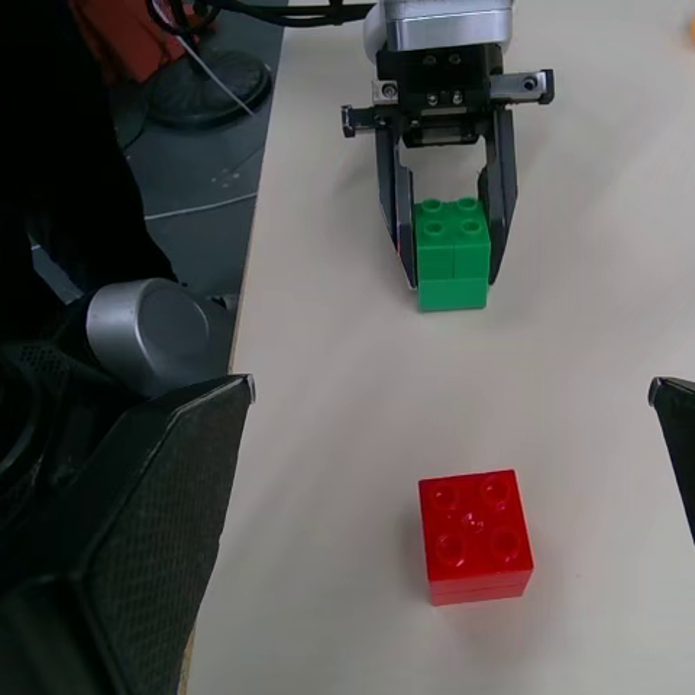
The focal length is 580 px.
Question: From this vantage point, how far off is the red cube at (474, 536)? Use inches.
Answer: 6.5

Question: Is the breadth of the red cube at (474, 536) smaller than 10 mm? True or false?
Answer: False.

